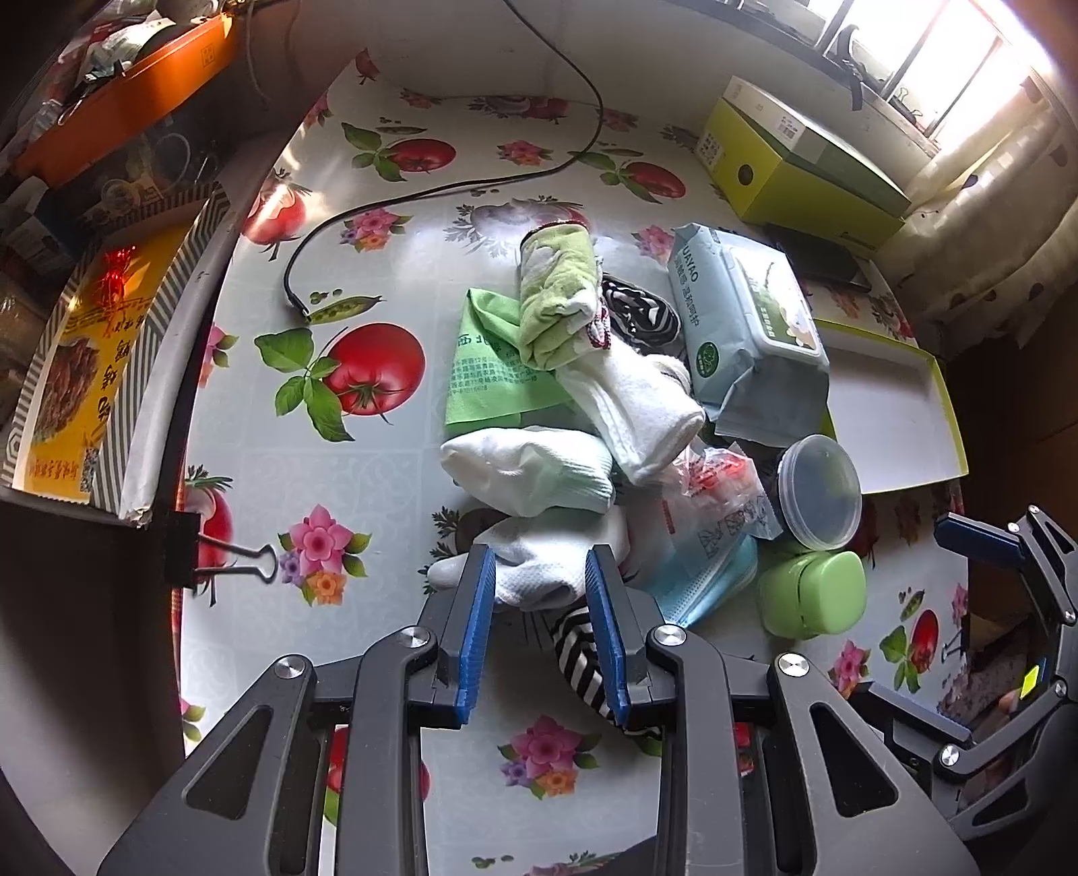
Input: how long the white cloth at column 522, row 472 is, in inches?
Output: The longest measurement of the white cloth at column 522, row 472 is around 3.1 in.
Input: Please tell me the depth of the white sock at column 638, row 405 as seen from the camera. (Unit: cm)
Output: The estimated depth of the white sock at column 638, row 405 from the camera is 20.0 cm.
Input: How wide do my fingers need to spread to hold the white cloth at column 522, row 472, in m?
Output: The real-world width of the white cloth at column 522, row 472 is close to 0.043 m.
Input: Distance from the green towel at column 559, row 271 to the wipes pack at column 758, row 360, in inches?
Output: The distance separating the wipes pack at column 758, row 360 and the green towel at column 559, row 271 is roughly 5.2 in.
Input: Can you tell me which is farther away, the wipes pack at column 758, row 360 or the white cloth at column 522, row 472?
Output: Looking at the wipes pack at column 758, row 360 and the white cloth at column 522, row 472, the one further back is the wipes pack.
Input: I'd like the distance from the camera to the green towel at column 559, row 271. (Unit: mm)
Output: Seen from the camera, the green towel at column 559, row 271 lies at a depth of 222 mm.
